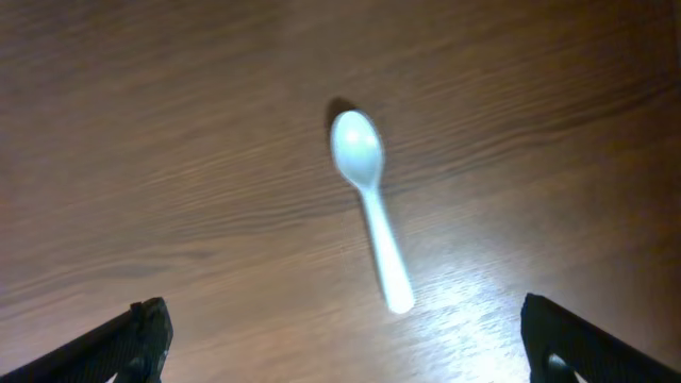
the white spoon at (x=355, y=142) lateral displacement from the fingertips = 1.2cm right
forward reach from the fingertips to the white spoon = 16.4cm
